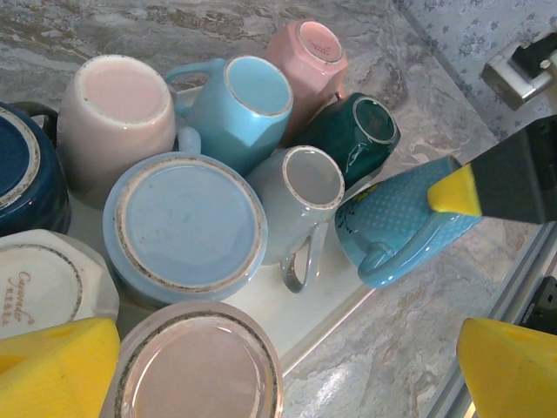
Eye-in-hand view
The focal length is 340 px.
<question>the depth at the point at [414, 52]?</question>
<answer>I'd say 60.4cm.</answer>
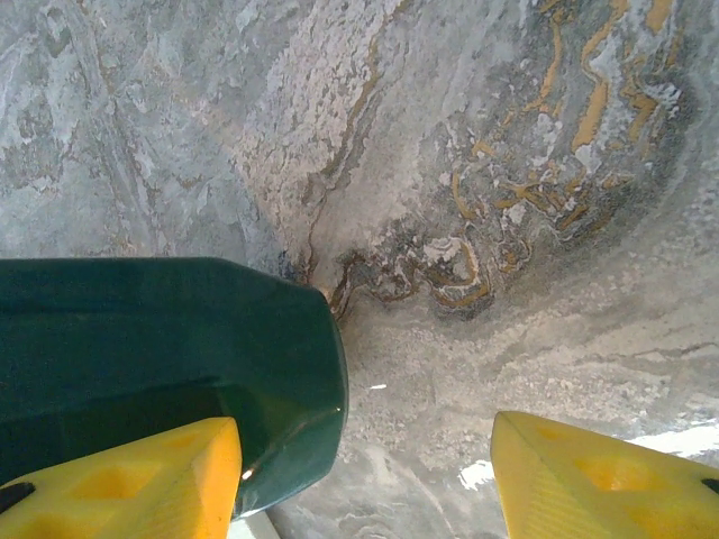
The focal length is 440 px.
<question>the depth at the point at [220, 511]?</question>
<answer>I'd say 8.3cm.</answer>
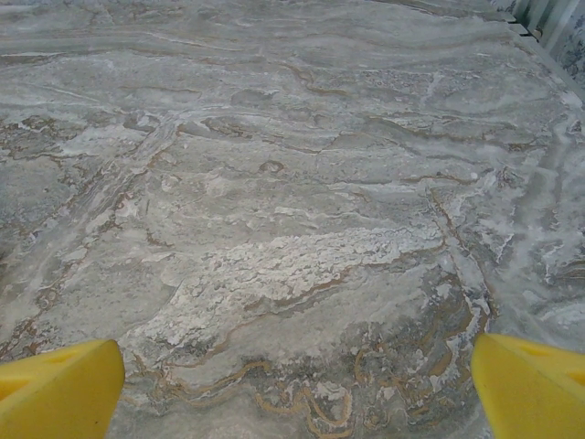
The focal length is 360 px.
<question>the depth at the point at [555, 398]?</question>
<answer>I'd say 6.6cm.</answer>
